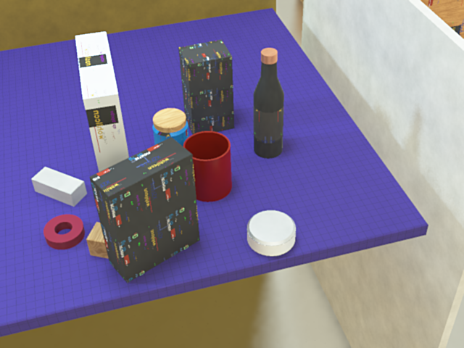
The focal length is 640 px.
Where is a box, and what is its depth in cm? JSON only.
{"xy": [207, 86], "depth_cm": 129.6}
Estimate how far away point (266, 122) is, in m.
1.248
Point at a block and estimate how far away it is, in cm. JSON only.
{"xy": [59, 186], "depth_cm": 121.0}
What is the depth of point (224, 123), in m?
1.370
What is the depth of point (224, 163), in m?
1.171
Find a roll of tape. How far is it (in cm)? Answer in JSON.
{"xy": [67, 238], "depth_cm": 113.0}
